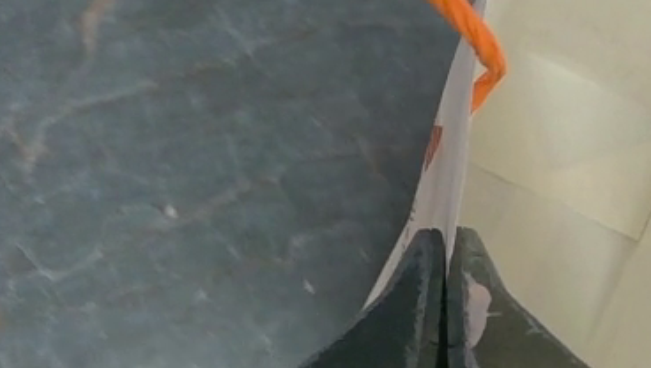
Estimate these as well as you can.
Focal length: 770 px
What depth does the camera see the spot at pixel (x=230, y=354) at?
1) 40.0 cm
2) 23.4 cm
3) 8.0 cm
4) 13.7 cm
1)
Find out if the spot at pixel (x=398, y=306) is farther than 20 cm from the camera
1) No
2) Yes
1)
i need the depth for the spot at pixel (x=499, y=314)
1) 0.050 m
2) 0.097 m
2)
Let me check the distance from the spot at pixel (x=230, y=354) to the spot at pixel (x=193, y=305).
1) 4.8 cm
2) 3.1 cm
2)
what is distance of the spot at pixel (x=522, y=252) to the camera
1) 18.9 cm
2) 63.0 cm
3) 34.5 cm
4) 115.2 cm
3)
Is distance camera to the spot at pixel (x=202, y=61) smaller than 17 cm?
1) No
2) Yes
1)
